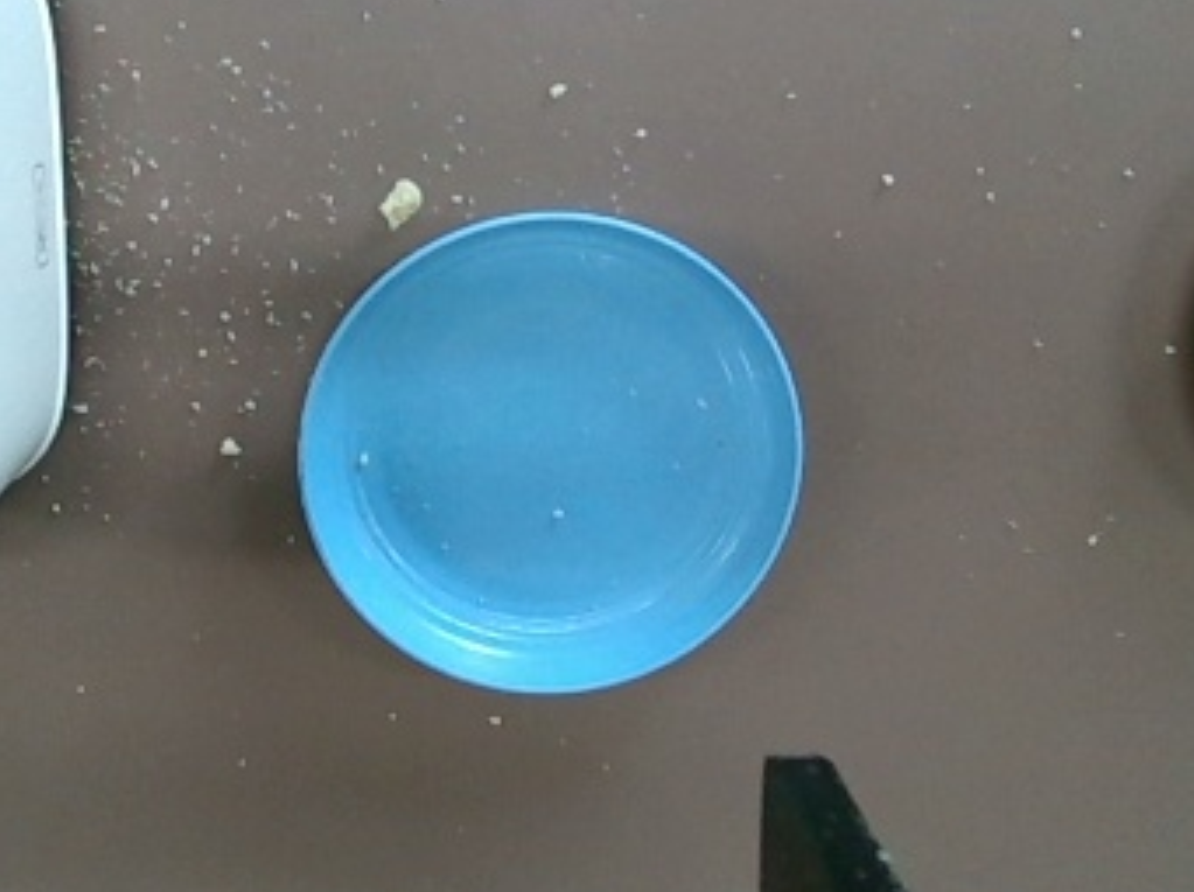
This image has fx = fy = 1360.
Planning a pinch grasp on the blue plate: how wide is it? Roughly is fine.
196 mm

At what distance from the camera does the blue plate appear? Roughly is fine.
550 mm

